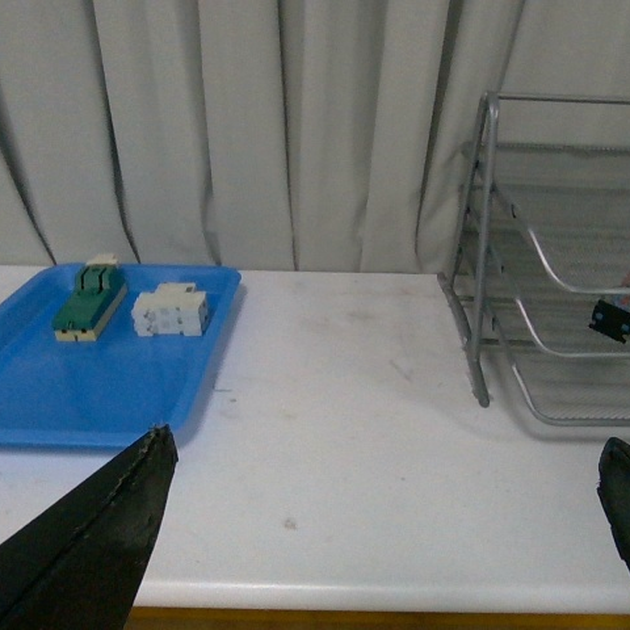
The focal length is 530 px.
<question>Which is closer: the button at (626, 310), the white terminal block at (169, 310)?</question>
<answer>The button</answer>
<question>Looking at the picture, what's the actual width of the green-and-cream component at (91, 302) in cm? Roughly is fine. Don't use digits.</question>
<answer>Five centimetres</answer>
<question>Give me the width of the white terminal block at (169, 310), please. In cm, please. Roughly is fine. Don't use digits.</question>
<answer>Eight centimetres</answer>
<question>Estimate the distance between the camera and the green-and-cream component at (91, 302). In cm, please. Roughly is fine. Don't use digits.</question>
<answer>Sixty-one centimetres</answer>
